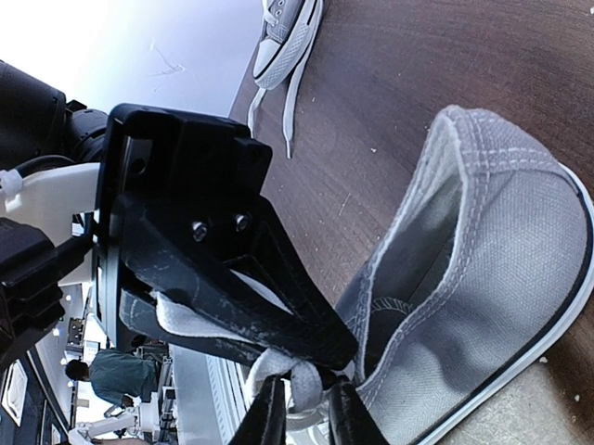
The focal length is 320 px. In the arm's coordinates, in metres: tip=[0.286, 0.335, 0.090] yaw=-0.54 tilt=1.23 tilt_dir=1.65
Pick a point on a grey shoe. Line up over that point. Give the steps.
Grey shoe: at (477, 278)
Going straight down, the gripper lands at: (381, 381)
Error right in the image ~ 0.049 m
Error up in the image ~ 0.028 m
Image right, in the arm's axes = (cos(yaw), sin(yaw)) = (cos(-0.54), sin(-0.54)) = (0.858, -0.514)
Image up, in the arm's axes = (-sin(yaw), cos(yaw)) = (0.514, 0.858)
Move = error right * image right + error up * image up = 0.049 * (0.858, -0.514) + 0.028 * (0.514, 0.858) = (0.056, -0.001) m
Target = tip + move = (0.286, 0.335) + (0.056, -0.001) = (0.342, 0.334) m
Length of the move = sqrt(0.056**2 + (-0.001)**2) = 0.056 m
Lined up before moving (within 0.02 m)? 0.056 >= 0.02, so no
